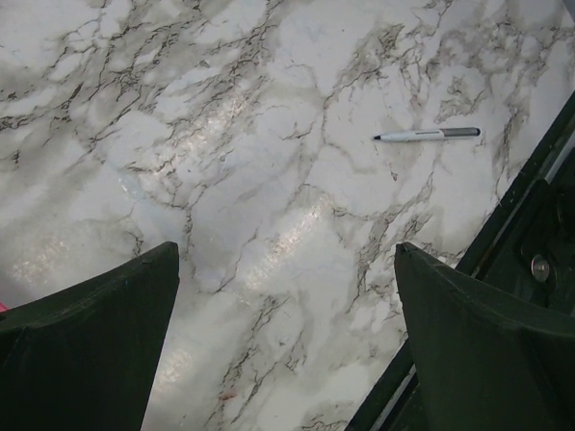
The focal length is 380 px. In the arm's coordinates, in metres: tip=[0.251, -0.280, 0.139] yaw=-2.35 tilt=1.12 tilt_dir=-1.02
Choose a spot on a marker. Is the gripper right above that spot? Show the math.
Marker: pixel (449, 133)
Where the gripper would land: (213, 262)
Gap right in the image ≈ 0.229 m
Gap up in the image ≈ 0.132 m
Image right, in the arm's axes = (cos(yaw), sin(yaw)) = (cos(-2.35), sin(-2.35)) = (-0.703, -0.711)
Image up, in the arm's axes = (-sin(yaw), cos(yaw)) = (0.711, -0.703)
Move = gap right × image right + gap up × image up = 0.229 × (-0.703, -0.711) + 0.132 × (0.711, -0.703) = (-0.067, -0.256) m
Goal = tip + move = (0.251, -0.280) + (-0.067, -0.256) = (0.184, -0.536) m
Distance to move = √((-0.067)² + (-0.256)²) = 0.265 m
Lined up (within 0.02 m)? 0.265 ≥ 0.02, so no
